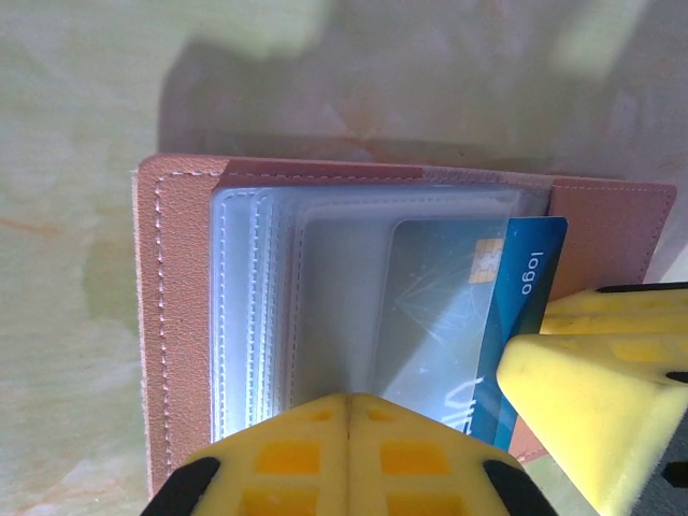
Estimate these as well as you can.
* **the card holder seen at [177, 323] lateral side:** left
